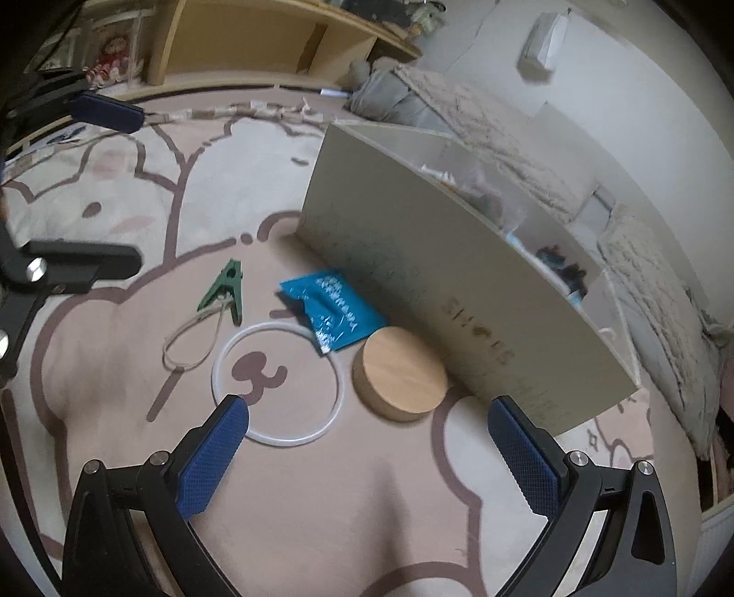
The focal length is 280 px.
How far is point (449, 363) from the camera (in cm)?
21.5
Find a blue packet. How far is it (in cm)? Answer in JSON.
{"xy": [340, 316], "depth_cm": 19.0}
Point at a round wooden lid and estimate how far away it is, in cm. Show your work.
Location: (398, 376)
Endpoints: (365, 343), (432, 410)
Apparent span = √((432 - 365)² + (410 - 343)²) = 95 px
Actual span ≈ 6.1 cm
Distance from the camera = focal length × actual span / apparent span = 280 × 6.1 / 95 = 18.0 cm
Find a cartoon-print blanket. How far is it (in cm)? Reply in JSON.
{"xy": [378, 509], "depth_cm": 12.9}
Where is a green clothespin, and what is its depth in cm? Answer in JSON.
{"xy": [228, 283], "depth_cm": 17.1}
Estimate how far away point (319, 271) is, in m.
0.229
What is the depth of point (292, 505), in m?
0.115
